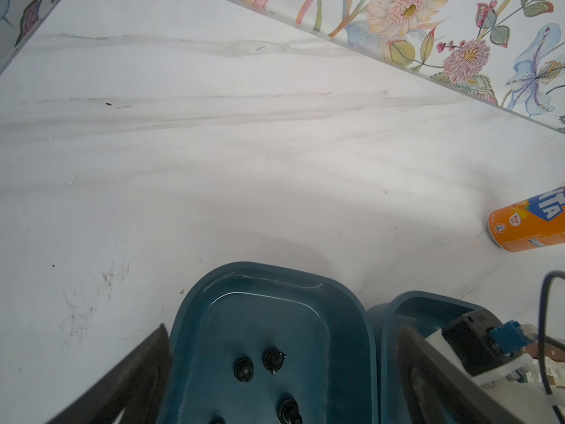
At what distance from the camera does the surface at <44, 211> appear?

The surface at <44, 211> appears at a camera distance of 0.230 m.

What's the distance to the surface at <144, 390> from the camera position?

Along the camera's viewing axis, the surface at <144, 390> is 0.081 m out.

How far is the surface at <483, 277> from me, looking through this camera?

The camera is separated from the surface at <483, 277> by 0.350 m.

